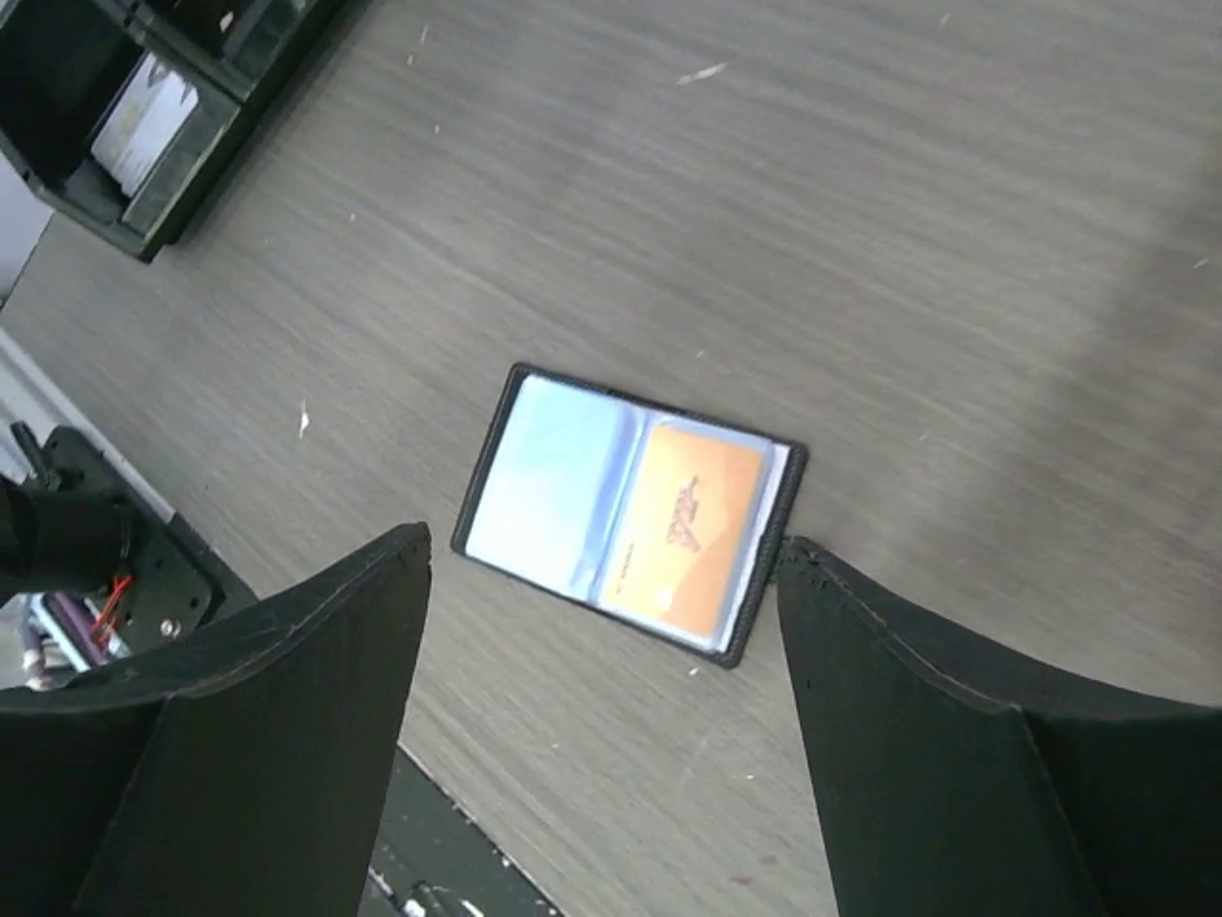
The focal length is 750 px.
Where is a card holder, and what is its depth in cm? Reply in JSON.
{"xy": [634, 507], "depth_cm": 34.6}
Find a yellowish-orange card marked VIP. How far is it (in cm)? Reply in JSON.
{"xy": [694, 491], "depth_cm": 33.6}
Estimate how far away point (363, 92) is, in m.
0.46
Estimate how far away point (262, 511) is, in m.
0.44
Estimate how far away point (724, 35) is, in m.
0.37
